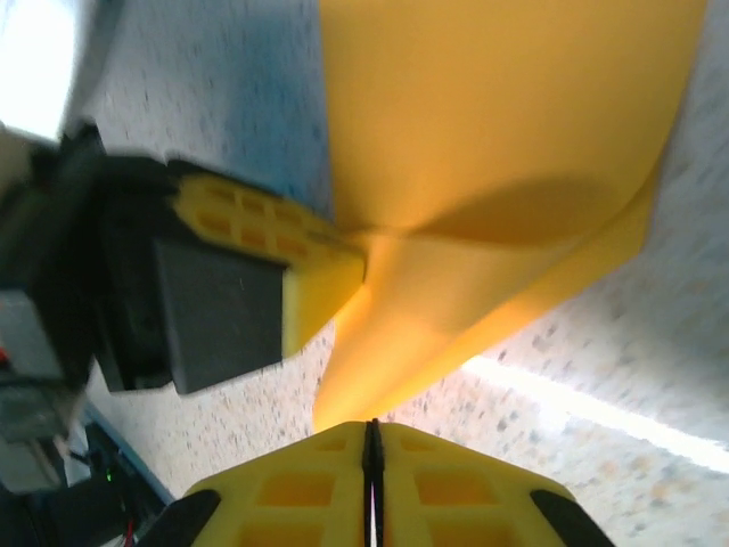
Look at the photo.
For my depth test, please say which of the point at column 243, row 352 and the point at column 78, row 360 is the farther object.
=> the point at column 243, row 352
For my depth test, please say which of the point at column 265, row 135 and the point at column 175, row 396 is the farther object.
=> the point at column 175, row 396
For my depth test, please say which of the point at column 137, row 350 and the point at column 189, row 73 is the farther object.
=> the point at column 189, row 73
